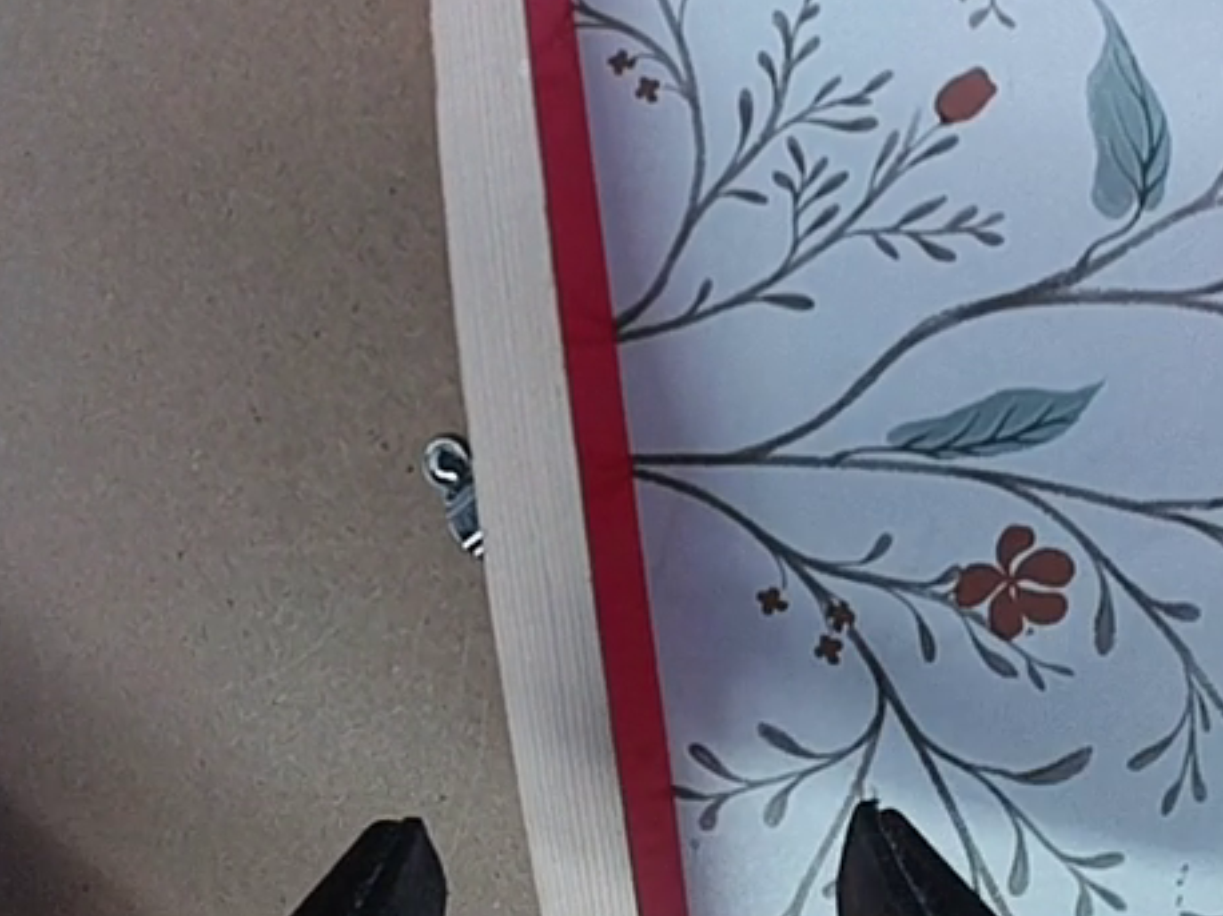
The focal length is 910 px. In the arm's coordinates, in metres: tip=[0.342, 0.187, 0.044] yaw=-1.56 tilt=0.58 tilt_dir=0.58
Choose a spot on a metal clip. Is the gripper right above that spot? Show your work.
Metal clip: at (447, 466)
Spot straight below the gripper: (716, 755)
Error right in the picture ≈ -0.040 m
Error up in the picture ≈ 0.043 m
Picture right, in the arm's axes = (cos(yaw), sin(yaw)) = (cos(-1.56), sin(-1.56)) = (0.011, -1.000)
Picture up, in the arm's axes = (-sin(yaw), cos(yaw)) = (1.000, 0.011)
Move = error right * picture right + error up * picture up = -0.040 * (0.011, -1.000) + 0.043 * (1.000, 0.011) = (0.043, 0.040) m
Goal = tip + move = (0.342, 0.187) + (0.043, 0.040) = (0.385, 0.227) m
Distance to move = sqrt(0.043^2 + 0.040^2) = 0.059 m
Lined up (within 0.02 m)? 0.059 >= 0.02, so no
